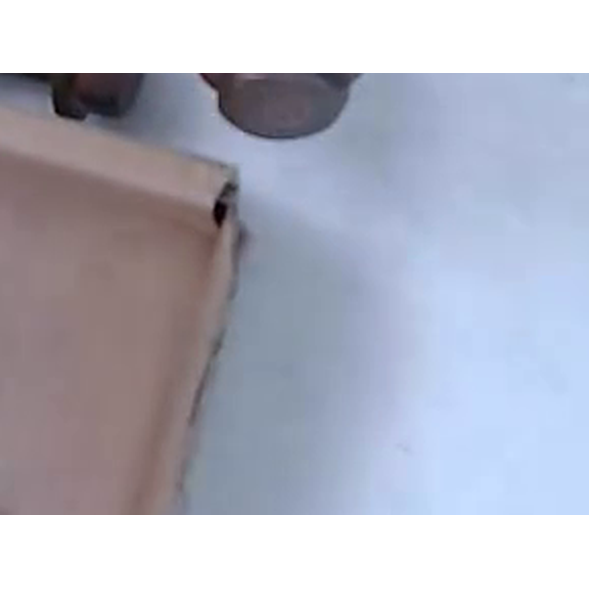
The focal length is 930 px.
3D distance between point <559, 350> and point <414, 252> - 1.1 in
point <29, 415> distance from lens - 5.8 in
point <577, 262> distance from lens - 5.7 in
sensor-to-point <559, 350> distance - 5.8 in
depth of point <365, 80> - 5.7 in
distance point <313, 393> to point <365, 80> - 2.0 in
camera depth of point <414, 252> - 5.7 in
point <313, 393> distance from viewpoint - 5.8 in
